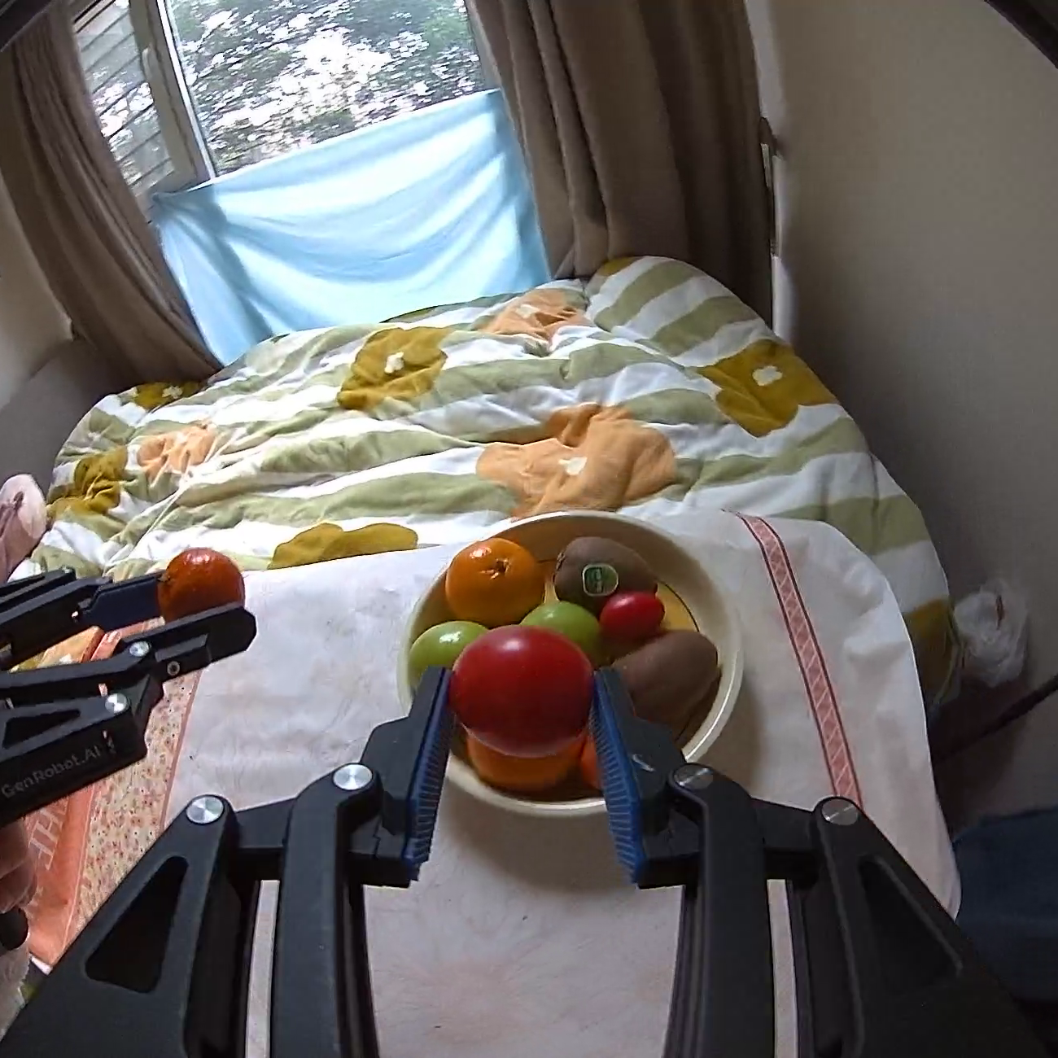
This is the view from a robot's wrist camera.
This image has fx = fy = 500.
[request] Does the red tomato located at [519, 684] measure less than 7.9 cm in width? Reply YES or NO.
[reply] YES.
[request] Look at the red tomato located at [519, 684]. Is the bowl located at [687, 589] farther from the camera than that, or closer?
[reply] farther
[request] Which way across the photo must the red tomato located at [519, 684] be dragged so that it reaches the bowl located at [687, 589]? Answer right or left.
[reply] right
